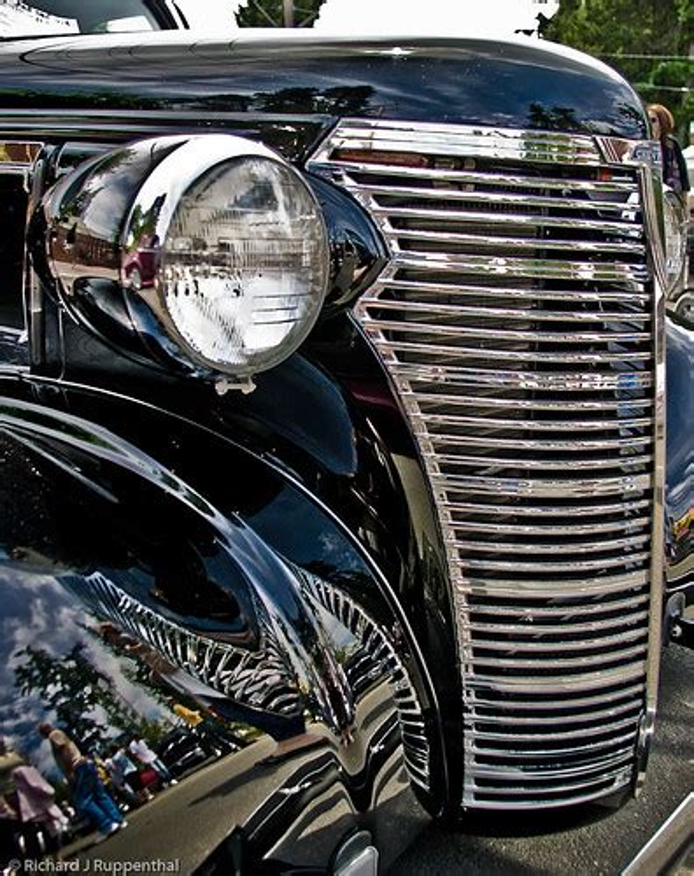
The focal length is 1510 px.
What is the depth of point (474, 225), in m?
1.42
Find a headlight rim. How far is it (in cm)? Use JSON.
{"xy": [174, 191], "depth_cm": 122.7}
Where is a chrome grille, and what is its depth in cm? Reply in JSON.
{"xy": [524, 431], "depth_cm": 146.8}
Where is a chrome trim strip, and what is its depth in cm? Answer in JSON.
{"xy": [661, 479], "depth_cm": 156.2}
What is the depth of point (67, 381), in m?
1.50
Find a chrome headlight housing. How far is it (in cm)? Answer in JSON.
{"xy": [191, 251], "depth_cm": 124.5}
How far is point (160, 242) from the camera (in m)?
1.22
